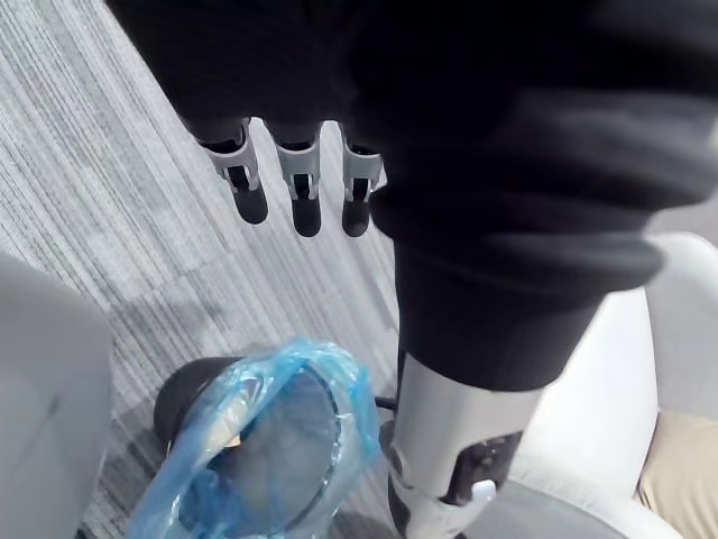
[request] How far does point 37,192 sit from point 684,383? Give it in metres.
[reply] 1.377 metres.
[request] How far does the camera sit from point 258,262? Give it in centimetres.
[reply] 64.2 centimetres.
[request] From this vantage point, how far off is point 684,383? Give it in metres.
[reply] 0.860 metres.
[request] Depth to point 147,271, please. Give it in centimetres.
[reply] 52.8 centimetres.
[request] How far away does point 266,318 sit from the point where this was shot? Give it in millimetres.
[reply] 643 millimetres.
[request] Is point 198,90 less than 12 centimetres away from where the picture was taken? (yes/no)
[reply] Yes.
